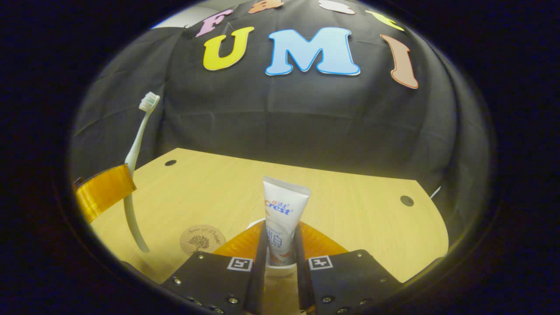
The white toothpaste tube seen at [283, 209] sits 4.3 in from the camera.
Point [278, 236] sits 4.3 in from the camera.
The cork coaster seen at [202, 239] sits 7.3 in from the camera.
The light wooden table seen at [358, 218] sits 9.4 in from the camera.
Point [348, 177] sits 15.3 in from the camera.
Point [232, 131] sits 22.6 in from the camera.
